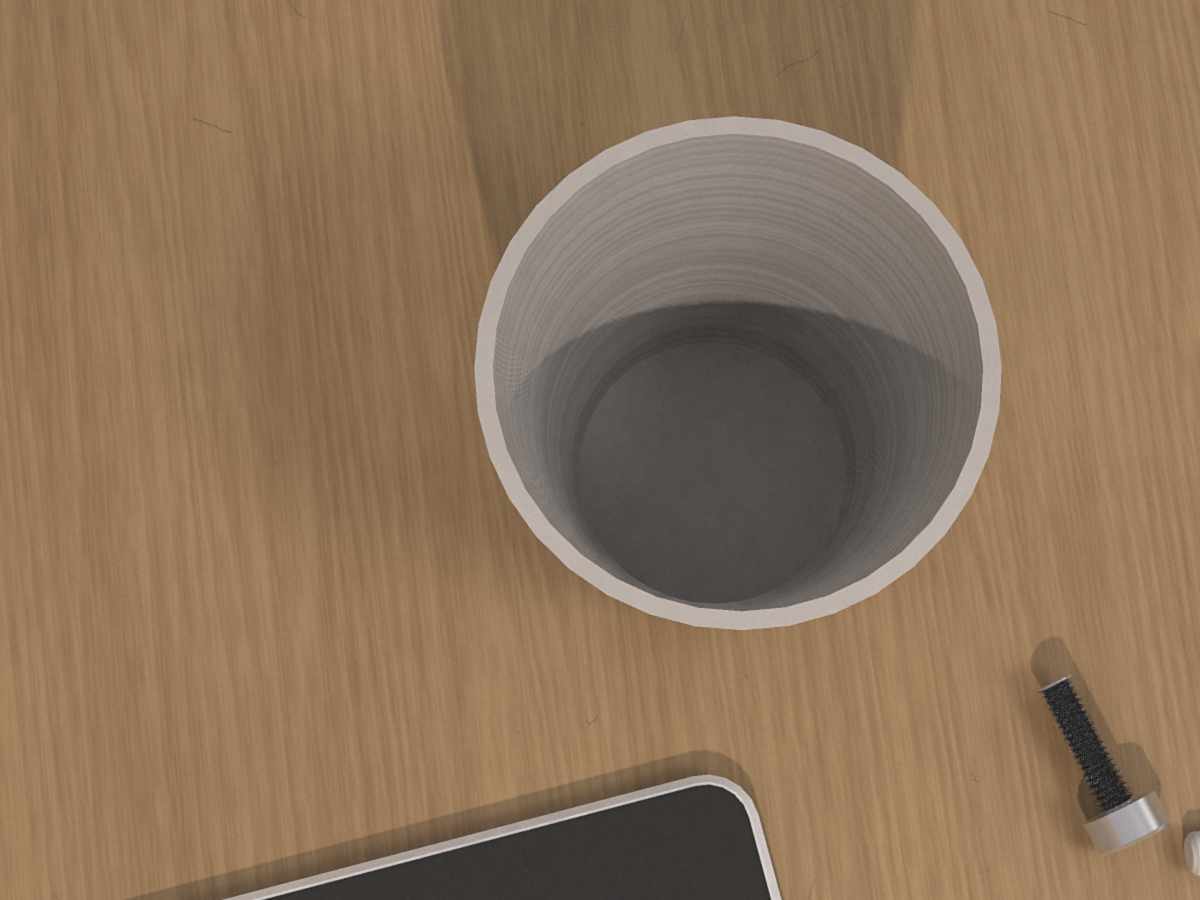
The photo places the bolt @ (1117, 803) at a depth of 434 millimetres.
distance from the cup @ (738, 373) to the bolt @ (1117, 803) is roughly 113 millimetres
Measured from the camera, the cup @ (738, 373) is 457 millimetres away.
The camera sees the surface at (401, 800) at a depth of 445 millimetres.
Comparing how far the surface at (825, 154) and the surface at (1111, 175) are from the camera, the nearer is the surface at (825, 154).
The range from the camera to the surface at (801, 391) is 456 millimetres.
